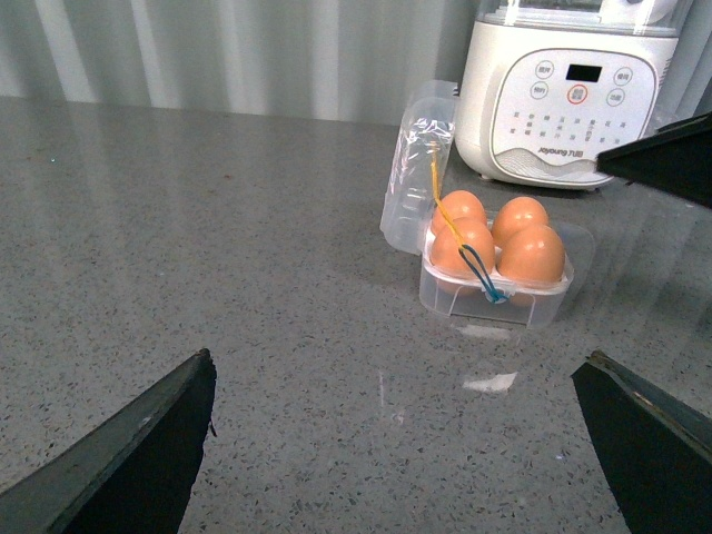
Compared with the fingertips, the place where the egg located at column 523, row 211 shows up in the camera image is higher.
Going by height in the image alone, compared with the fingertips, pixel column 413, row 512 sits lower.
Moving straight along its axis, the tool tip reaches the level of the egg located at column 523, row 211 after 22.4 centimetres.
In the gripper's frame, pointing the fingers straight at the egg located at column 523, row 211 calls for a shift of 11.3 centimetres to the right and 5.2 centimetres down.
